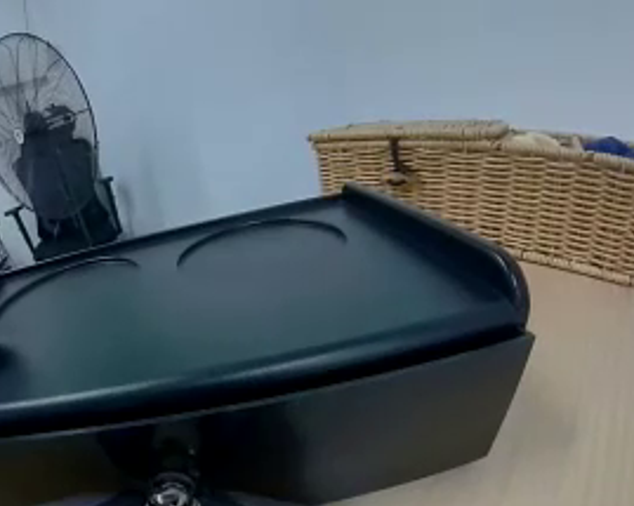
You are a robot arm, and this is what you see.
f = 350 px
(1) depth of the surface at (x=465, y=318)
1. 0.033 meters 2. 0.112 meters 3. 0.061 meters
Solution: 2. 0.112 meters
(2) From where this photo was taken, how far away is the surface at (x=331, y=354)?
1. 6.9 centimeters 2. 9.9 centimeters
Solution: 2. 9.9 centimeters
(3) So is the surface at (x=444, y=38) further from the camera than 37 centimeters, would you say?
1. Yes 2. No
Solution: 1. Yes
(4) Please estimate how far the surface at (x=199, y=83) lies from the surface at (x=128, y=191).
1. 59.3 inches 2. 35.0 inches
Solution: 2. 35.0 inches
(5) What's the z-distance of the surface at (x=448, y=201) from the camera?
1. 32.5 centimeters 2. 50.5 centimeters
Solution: 1. 32.5 centimeters
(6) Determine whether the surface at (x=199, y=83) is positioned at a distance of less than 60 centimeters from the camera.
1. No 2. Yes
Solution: 1. No
